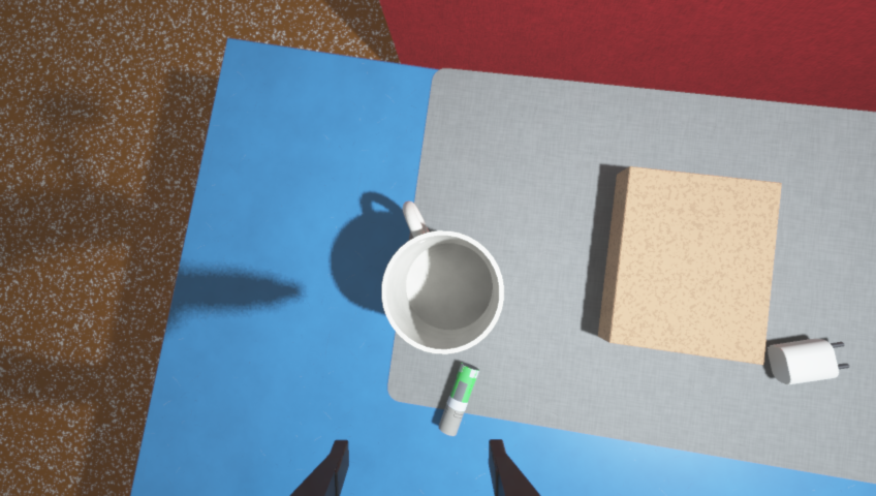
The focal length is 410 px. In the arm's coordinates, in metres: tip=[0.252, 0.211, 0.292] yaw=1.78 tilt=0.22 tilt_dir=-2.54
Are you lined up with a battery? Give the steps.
Battery: pixel (458, 399)
Going straight down, the gripper lands at: (449, 344)
Error right in the image ≈ 0.009 m
Error up in the image ≈ -0.048 m
Image right, in the arm's axes = (cos(yaw), sin(yaw)) = (cos(1.78), sin(1.78)) = (-0.208, 0.978)
Image up, in the arm's axes = (-sin(yaw), cos(yaw)) = (-0.978, -0.208)
Move = error right · image right + error up · image up = 0.009 · (-0.208, 0.978) + (-0.048) · (-0.978, -0.208) = (0.045, 0.019) m
Goal = tip + move = (0.252, 0.211) + (0.045, 0.019) = (0.297, 0.230) m
Length of the move = √(0.045² + 0.019²) = 0.049 m
Lined up (within 0.02 m)? 0.049 ≥ 0.02, so no
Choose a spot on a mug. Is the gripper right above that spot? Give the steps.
Mug: pixel (441, 288)
Going straight down, the gripper lands at: (449, 344)
Error right in the image ≈ -0.008 m
Error up in the image ≈ 0.054 m
Image right, in the arm's axes = (cos(yaw), sin(yaw)) = (cos(1.78), sin(1.78)) = (-0.208, 0.978)
Image up, in the arm's axes = (-sin(yaw), cos(yaw)) = (-0.978, -0.208)
Move = error right · image right + error up · image up = -0.008 · (-0.208, 0.978) + 0.054 · (-0.978, -0.208) = (-0.051, -0.019) m
Goal = tip + move = (0.252, 0.211) + (-0.051, -0.019) = (0.201, 0.192) m
Length of the move = √((-0.051)² + (-0.019)²) = 0.054 m
Lined up (within 0.02 m)? 0.054 ≥ 0.02, so no
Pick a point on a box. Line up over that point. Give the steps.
Box: pixel (690, 264)
Going straight down, the gripper lands at: (449, 344)
Error right in the image ≈ 0.212 m
Error up in the image ≈ 0.078 m
Image right, in the arm's axes = (cos(yaw), sin(yaw)) = (cos(1.78), sin(1.78)) = (-0.208, 0.978)
Image up, in the arm's axes = (-sin(yaw), cos(yaw)) = (-0.978, -0.208)
Move = error right · image right + error up · image up = 0.212 · (-0.208, 0.978) + 0.078 · (-0.978, -0.208) = (-0.120, 0.191) m
Goal = tip + move = (0.252, 0.211) + (-0.120, 0.191) = (0.132, 0.402) m
Length of the move = √((-0.120)² + 0.191²) = 0.226 m
Already lined up (within 0.02 m)? 0.226 ≥ 0.02, so no
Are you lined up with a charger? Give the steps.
Charger: pixel (805, 361)
Going straight down, the gripper lands at: (449, 344)
Error right in the image ≈ 0.310 m
Error up in the image ≈ -0.005 m
Image right, in the arm's axes = (cos(yaw), sin(yaw)) = (cos(1.78), sin(1.78)) = (-0.208, 0.978)
Image up, in the arm's axes = (-sin(yaw), cos(yaw)) = (-0.978, -0.208)
Move = error right · image right + error up · image up = 0.310 · (-0.208, 0.978) + (-0.005) · (-0.978, -0.208) = (-0.060, 0.304) m
Goal = tip + move = (0.252, 0.211) + (-0.060, 0.304) = (0.192, 0.515) m
Length of the move = √((-0.060)² + 0.304²) = 0.310 m
Lined up (within 0.02 m)? 0.310 ≥ 0.02, so no
